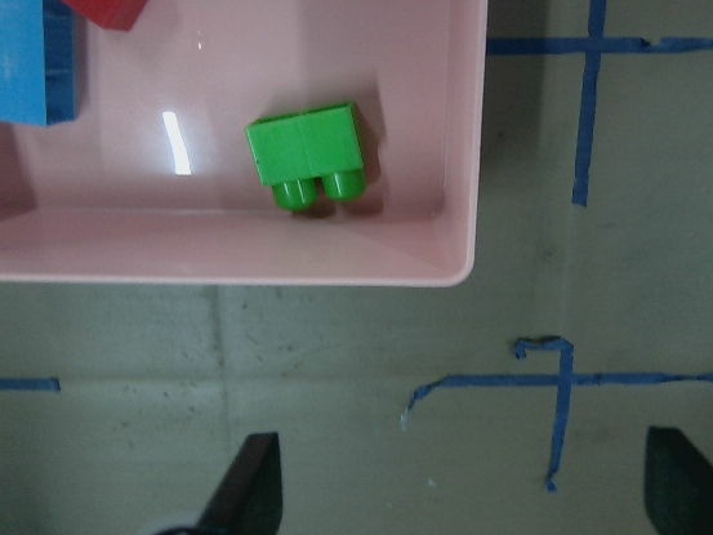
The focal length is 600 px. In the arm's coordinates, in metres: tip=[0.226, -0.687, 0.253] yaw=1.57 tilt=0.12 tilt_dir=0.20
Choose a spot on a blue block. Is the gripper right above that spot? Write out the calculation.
Blue block: at (35, 21)
Going straight down, the gripper lands at: (429, 263)
Gap right in the image ≈ -0.215 m
Gap up in the image ≈ 0.134 m
Image right, in the arm's axes = (cos(yaw), sin(yaw)) = (cos(1.57), sin(1.57)) = (0.001, 1.000)
Image up, in the arm's axes = (-sin(yaw), cos(yaw)) = (-1.000, 0.001)
Move = gap right · image right + gap up · image up = -0.215 · (0.001, 1.000) + 0.134 · (-1.000, 0.001) = (-0.134, -0.215) m
Target = tip + move = (0.226, -0.687) + (-0.134, -0.215) = (0.092, -0.902) m
Distance to move = √((-0.134)² + (-0.215)²) = 0.253 m
Lined up (within 0.02 m)? 0.253 ≥ 0.02, so no
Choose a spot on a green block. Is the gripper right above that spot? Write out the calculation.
Green block: at (299, 148)
Going straight down, the gripper lands at: (429, 263)
Gap right in the image ≈ -0.074 m
Gap up in the image ≈ 0.058 m
Image right, in the arm's axes = (cos(yaw), sin(yaw)) = (cos(1.57), sin(1.57)) = (0.001, 1.000)
Image up, in the arm's axes = (-sin(yaw), cos(yaw)) = (-1.000, 0.001)
Move = gap right · image right + gap up · image up = -0.074 · (0.001, 1.000) + 0.058 · (-1.000, 0.001) = (-0.058, -0.074) m
Target = tip + move = (0.226, -0.687) + (-0.058, -0.074) = (0.168, -0.761) m
Distance to move = √((-0.058)² + (-0.074)²) = 0.094 m
Lined up (within 0.02 m)? 0.094 ≥ 0.02, so no
